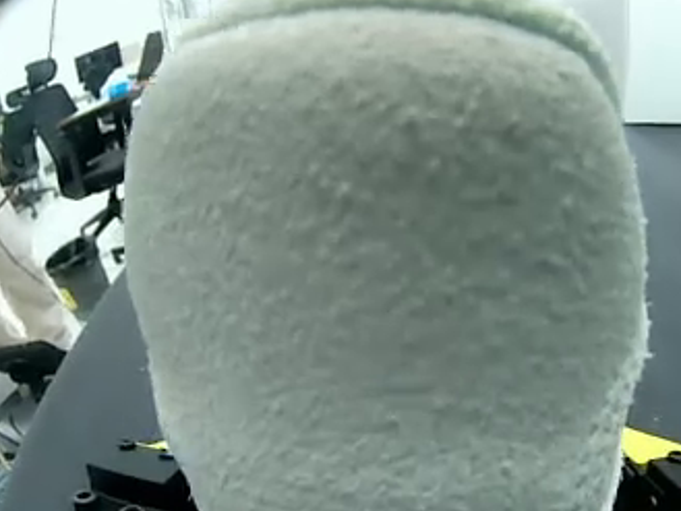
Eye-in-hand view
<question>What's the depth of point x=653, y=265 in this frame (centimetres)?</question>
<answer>approximately 16.8 centimetres</answer>
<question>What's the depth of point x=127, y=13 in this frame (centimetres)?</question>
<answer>approximately 346.0 centimetres</answer>
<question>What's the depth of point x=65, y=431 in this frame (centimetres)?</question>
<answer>approximately 15.5 centimetres</answer>
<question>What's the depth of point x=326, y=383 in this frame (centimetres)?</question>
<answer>approximately 4.4 centimetres</answer>
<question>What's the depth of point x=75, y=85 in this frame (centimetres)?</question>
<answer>approximately 371.2 centimetres</answer>
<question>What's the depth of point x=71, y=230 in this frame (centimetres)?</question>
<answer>approximately 259.8 centimetres</answer>
